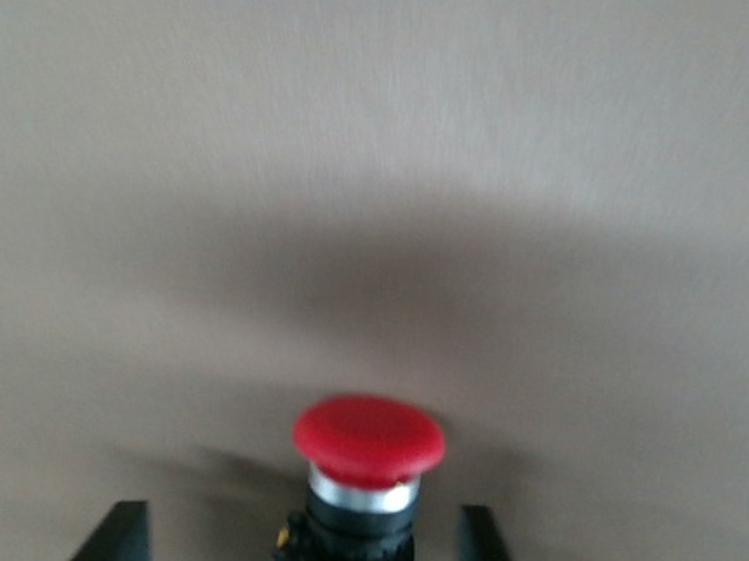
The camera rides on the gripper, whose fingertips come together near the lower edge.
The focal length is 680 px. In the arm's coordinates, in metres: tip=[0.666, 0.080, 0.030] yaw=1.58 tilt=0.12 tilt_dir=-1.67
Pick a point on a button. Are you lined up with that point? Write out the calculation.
Button: at (365, 539)
Going straight down, the gripper lands at: (312, 520)
Error right in the picture ~ 0.014 m
Error up in the picture ~ -0.003 m
Picture right, in the arm's axes = (cos(yaw), sin(yaw)) = (cos(1.58), sin(1.58)) = (-0.009, 1.000)
Picture up, in the arm's axes = (-sin(yaw), cos(yaw)) = (-1.000, -0.009)
Move = error right * picture right + error up * picture up = 0.014 * (-0.009, 1.000) + (-0.003) * (-1.000, -0.009) = (0.003, 0.014) m
New position = tip + move = (0.666, 0.080) + (0.003, 0.014) = (0.669, 0.094) m
Distance to move = sqrt(0.003**2 + 0.014**2) = 0.014 m
Lined up (within 0.02 m)? 0.014 < 0.02, so yes
